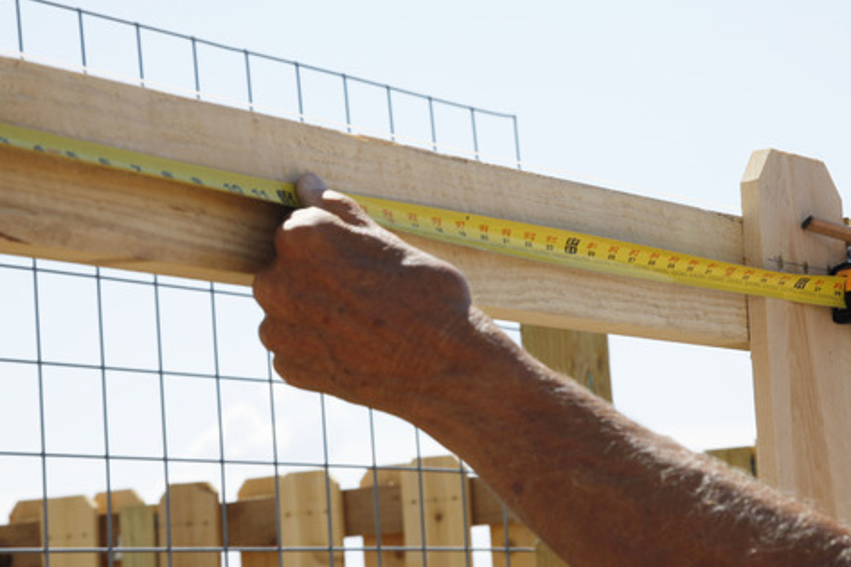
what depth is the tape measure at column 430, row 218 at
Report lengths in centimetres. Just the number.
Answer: 133
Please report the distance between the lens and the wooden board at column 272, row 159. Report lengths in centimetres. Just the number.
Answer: 127
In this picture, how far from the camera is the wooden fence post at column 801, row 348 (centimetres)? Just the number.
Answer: 157
